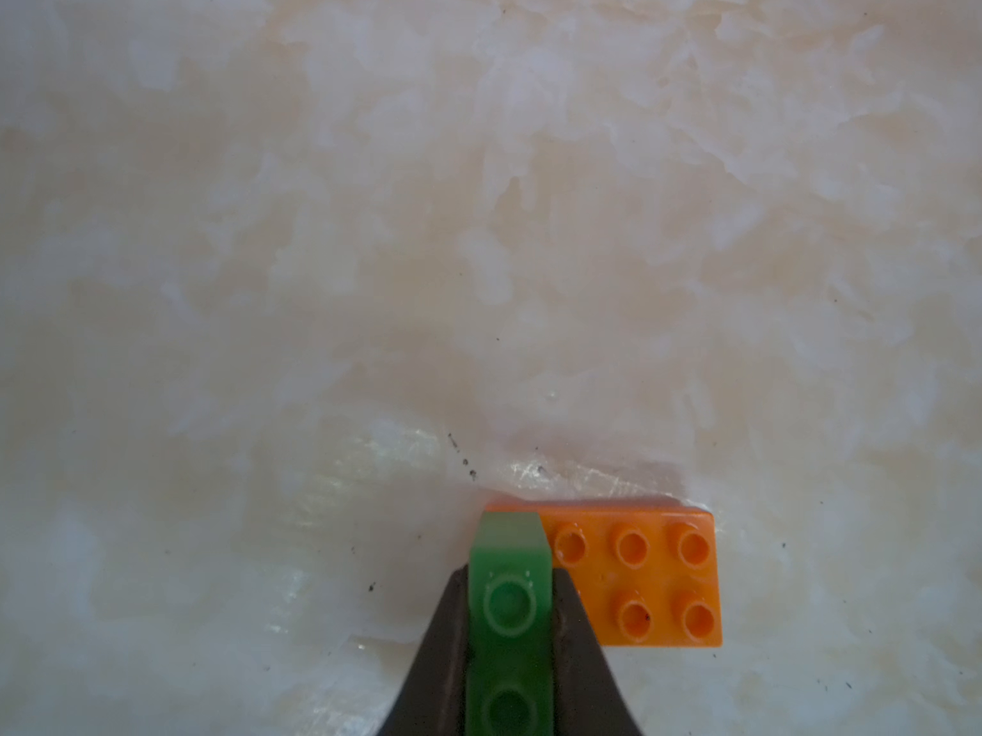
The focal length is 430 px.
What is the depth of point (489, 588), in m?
0.071
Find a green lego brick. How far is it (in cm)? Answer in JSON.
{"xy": [510, 553], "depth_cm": 7.4}
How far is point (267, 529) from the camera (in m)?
0.118
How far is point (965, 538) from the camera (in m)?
0.130
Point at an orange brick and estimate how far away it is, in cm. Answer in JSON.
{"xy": [638, 553], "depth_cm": 11.1}
